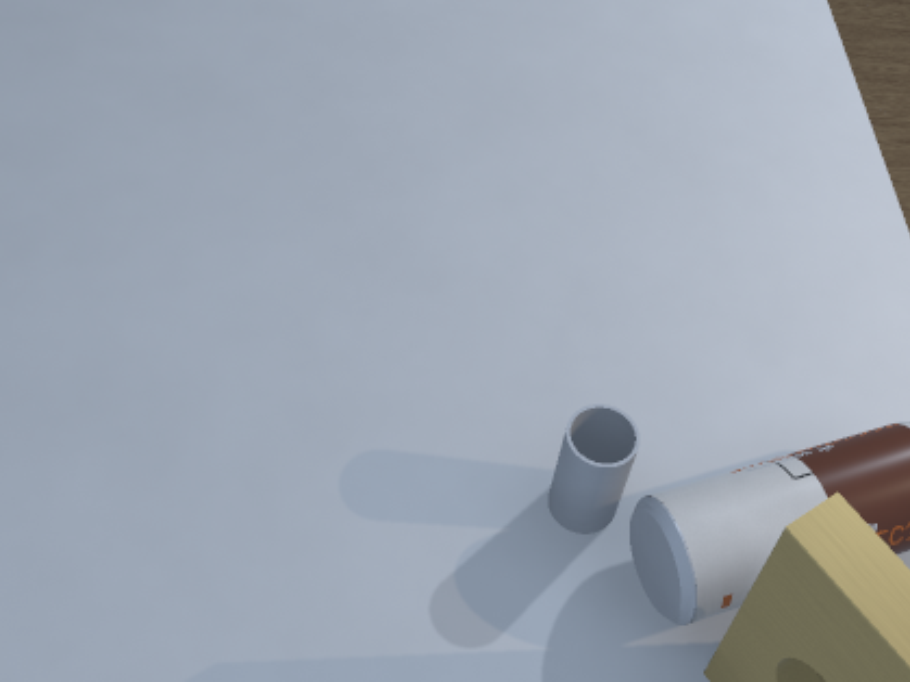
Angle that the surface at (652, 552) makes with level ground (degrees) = 90°
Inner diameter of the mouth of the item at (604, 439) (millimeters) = 27 mm
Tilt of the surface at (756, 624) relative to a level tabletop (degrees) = 90°
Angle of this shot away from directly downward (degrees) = 37°
